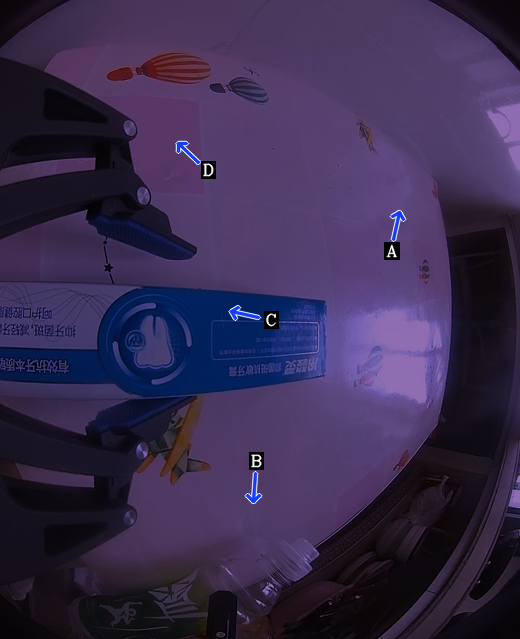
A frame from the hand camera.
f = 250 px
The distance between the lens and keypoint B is 16 cm.
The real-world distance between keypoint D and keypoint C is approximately 12 cm.
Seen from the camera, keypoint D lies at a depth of 13 cm.
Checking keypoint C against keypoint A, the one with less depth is keypoint C.
